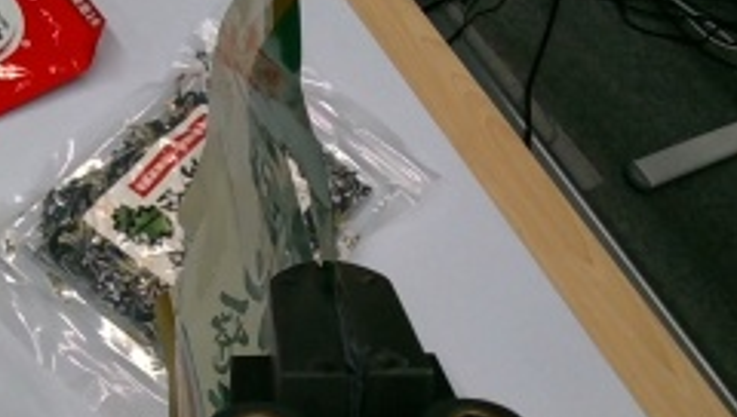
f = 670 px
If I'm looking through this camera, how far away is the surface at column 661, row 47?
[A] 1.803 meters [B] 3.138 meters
A
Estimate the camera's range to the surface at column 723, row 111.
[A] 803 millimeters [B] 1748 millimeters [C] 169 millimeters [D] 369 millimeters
B
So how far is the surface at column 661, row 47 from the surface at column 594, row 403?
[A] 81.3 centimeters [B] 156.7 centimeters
B
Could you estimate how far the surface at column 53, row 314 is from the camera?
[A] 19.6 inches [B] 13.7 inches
B
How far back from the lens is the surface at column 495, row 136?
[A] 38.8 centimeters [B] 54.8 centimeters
B
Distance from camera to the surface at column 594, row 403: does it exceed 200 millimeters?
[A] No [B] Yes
B
